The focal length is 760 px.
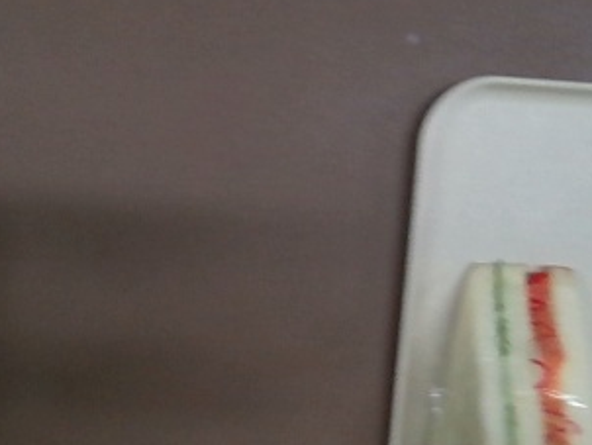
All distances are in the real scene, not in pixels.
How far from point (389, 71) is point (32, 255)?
0.200m

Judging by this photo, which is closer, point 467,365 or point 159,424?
point 467,365

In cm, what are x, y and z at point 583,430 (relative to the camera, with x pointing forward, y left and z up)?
(32.0, -12.0, -8.7)

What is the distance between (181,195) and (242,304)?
63mm

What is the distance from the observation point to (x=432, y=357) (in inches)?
15.13

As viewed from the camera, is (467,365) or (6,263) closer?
(467,365)

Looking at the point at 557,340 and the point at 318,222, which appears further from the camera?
the point at 318,222

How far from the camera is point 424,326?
383mm

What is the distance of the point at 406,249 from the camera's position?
381 mm

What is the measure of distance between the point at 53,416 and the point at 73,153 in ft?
0.452

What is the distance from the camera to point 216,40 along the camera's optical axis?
37.1 centimetres

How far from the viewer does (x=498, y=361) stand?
0.343 metres

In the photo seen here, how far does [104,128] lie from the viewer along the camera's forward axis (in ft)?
1.230

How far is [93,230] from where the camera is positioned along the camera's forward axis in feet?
1.247

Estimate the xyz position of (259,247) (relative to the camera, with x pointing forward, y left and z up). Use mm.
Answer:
(381, 19, -13)

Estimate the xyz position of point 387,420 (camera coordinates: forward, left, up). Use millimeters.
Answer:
(391, -47, -102)

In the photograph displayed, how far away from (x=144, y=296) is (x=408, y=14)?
19.0 centimetres

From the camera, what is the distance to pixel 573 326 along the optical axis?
0.355 meters

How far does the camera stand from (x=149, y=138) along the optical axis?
376 mm

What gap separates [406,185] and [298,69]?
77mm

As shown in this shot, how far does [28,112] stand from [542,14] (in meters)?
0.253
